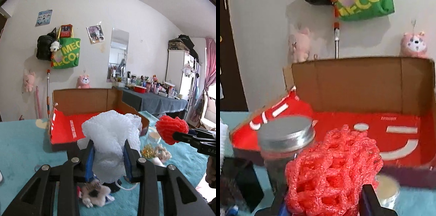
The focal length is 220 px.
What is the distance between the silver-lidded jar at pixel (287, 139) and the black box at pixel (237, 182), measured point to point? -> 4.4in
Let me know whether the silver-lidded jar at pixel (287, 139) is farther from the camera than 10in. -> no
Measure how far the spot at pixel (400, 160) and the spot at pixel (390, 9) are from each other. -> 39.3in
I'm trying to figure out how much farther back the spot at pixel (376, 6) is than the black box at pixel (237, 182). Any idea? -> 32.3in
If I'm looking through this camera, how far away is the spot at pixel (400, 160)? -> 13.2in
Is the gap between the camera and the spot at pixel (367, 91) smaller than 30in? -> yes
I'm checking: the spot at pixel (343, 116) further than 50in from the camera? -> no
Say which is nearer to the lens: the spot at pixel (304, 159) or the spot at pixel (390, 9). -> the spot at pixel (304, 159)
